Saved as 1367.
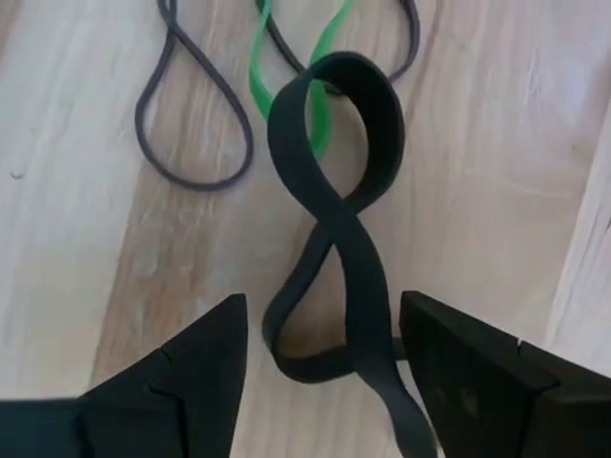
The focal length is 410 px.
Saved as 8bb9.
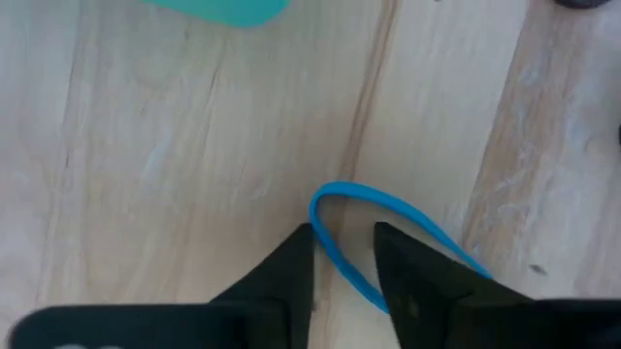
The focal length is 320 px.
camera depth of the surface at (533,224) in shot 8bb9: 9.9 centimetres
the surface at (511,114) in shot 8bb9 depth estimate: 9.4 centimetres
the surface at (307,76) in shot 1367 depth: 9.7 centimetres
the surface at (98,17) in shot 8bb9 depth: 8.7 centimetres
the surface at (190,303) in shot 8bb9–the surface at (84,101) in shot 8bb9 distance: 6.9 centimetres
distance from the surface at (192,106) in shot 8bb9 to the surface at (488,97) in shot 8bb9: 8.7 centimetres
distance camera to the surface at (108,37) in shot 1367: 10.6 centimetres
